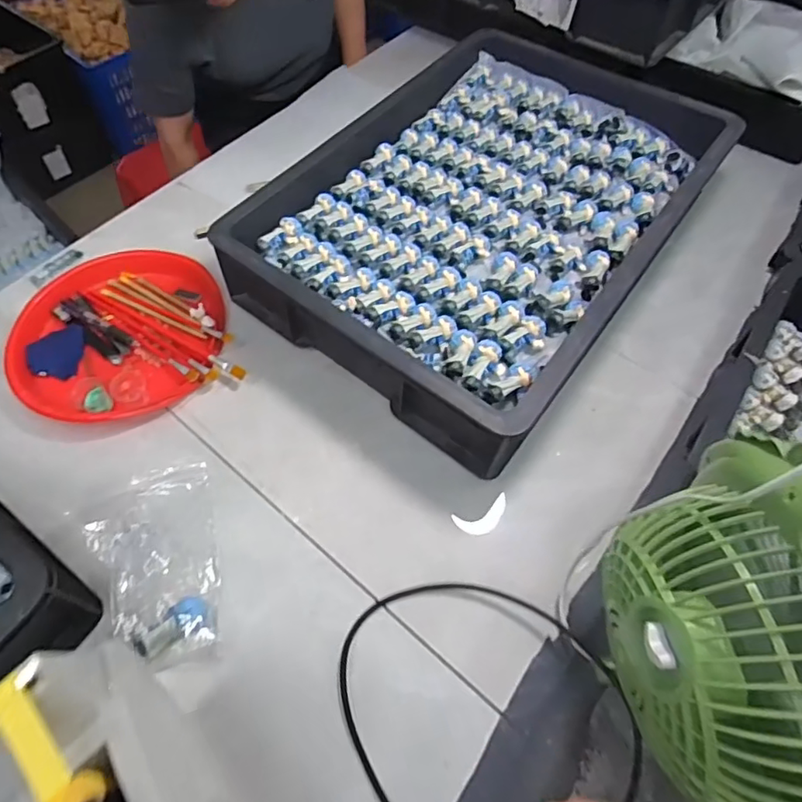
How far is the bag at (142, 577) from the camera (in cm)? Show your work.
Edges: (156, 471), (156, 667)
Real size ≈ 18.5 cm
Size in pixels = 667 − 471 = 196 px
Focal length ≈ 550 px
Distance = focal length × real size / size in pixels = 550 × 18.5 / 196 = 51.9 cm
